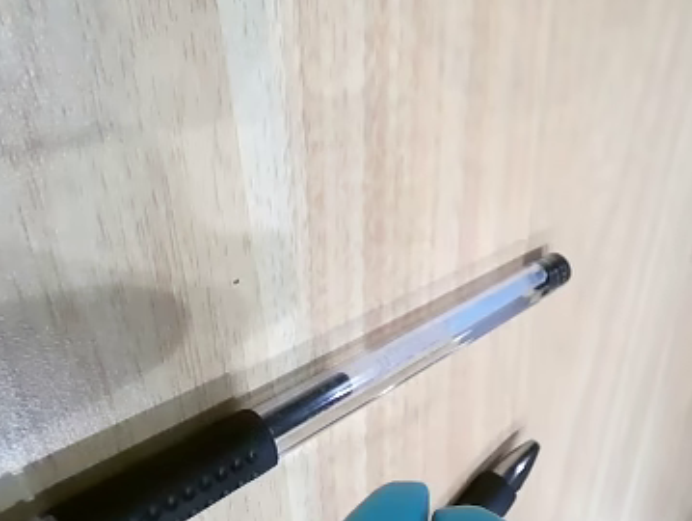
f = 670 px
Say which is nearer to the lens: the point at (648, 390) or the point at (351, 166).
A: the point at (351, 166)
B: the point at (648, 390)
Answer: A
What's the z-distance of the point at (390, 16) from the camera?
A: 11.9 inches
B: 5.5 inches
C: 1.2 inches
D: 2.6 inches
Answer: B
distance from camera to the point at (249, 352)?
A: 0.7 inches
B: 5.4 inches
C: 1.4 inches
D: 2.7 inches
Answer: B
